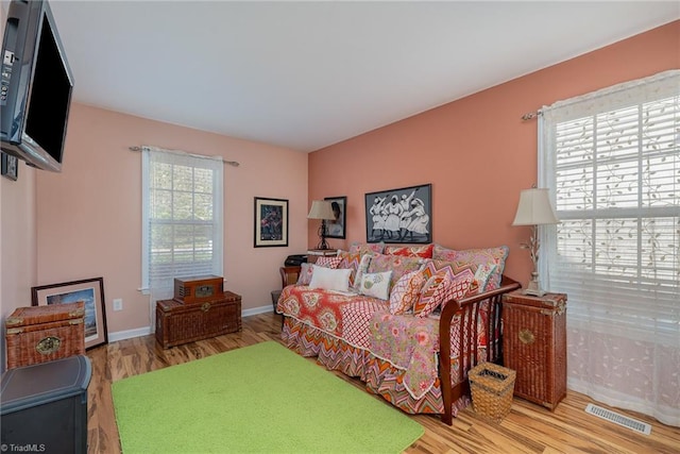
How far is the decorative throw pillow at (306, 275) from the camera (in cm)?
343.5
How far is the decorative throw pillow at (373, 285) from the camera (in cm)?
280.7
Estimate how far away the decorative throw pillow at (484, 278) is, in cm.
233.8
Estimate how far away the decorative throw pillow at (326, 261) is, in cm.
343.9
